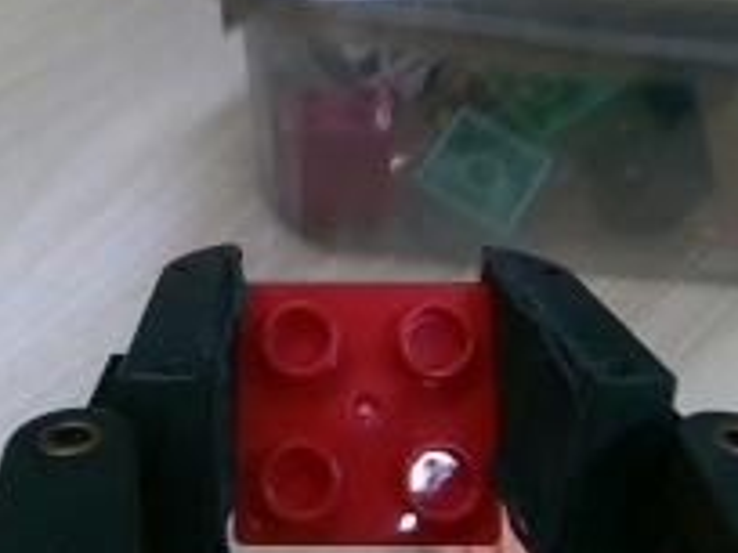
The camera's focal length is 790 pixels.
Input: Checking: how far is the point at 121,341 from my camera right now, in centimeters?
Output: 22.9 centimeters
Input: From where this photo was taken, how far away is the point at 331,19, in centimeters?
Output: 12.8 centimeters
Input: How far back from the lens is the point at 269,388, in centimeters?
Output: 9.3 centimeters
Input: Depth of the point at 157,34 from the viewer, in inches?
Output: 10.8 inches
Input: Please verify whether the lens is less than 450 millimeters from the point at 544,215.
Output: yes
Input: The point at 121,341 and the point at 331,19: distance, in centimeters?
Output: 13.6 centimeters
